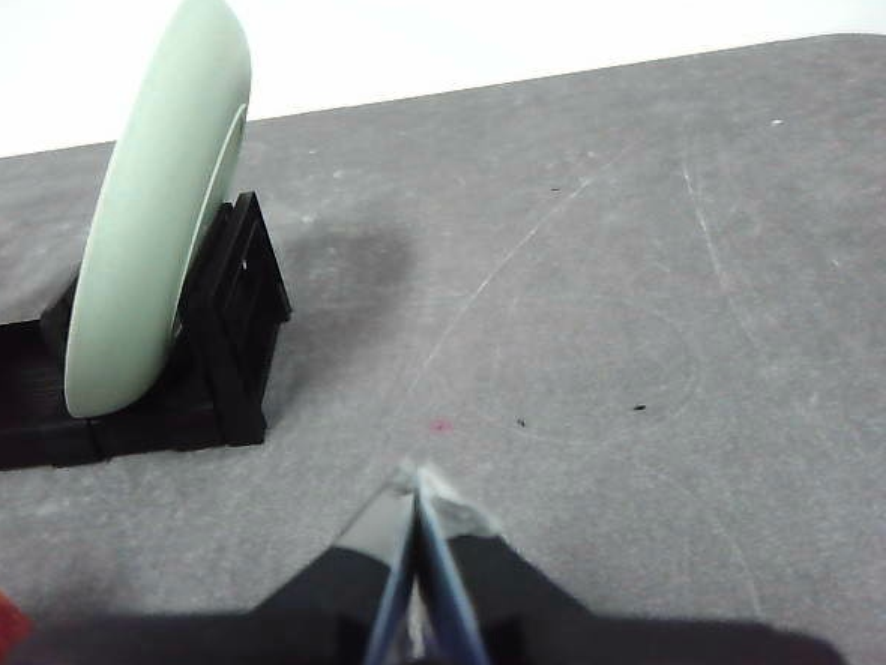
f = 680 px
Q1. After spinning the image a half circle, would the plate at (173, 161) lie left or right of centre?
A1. right

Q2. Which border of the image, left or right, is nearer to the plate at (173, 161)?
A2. left

